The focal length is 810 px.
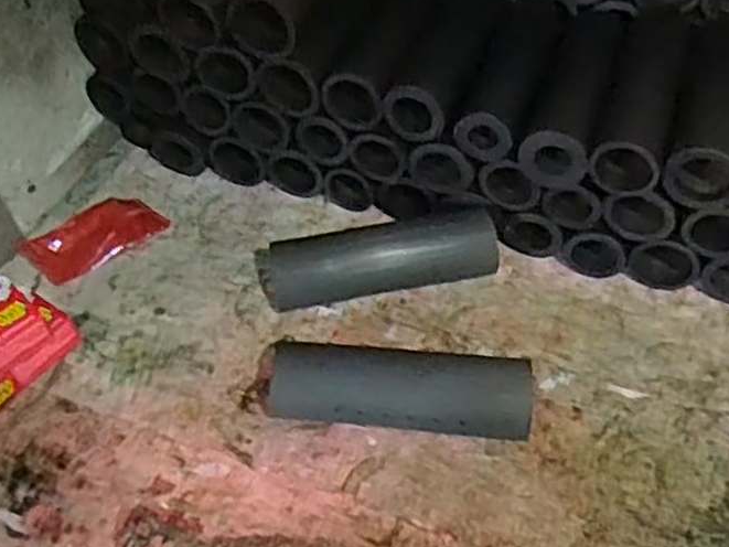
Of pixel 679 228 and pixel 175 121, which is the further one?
pixel 175 121

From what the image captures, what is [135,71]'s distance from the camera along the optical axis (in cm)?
73.5

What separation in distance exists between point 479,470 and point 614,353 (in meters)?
0.146

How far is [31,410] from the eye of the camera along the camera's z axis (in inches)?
24.07

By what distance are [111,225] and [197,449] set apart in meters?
0.255

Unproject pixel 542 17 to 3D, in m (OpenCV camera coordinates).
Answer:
(0.158, -0.228, 0.708)

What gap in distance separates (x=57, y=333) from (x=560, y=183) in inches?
15.78

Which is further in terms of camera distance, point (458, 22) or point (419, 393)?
point (458, 22)

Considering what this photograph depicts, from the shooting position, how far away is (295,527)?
1.788 feet

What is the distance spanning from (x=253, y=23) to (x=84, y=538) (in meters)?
0.387

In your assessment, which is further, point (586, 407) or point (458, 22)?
point (458, 22)

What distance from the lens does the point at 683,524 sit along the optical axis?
0.534 m

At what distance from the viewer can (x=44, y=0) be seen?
0.669m

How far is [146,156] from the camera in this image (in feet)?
2.659

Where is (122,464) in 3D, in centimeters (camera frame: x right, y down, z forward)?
(-16.9, 13.4, 58.0)

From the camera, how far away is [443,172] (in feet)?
2.188

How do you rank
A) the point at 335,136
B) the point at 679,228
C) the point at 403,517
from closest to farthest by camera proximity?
the point at 403,517
the point at 679,228
the point at 335,136

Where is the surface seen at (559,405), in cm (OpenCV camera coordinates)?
(14.3, 9.6, 59.6)

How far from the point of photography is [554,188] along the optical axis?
63.6 centimetres

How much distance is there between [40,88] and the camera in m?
0.692

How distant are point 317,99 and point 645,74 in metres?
0.264

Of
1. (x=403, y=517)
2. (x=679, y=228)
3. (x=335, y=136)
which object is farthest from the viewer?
(x=335, y=136)

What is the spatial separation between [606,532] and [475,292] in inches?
8.47
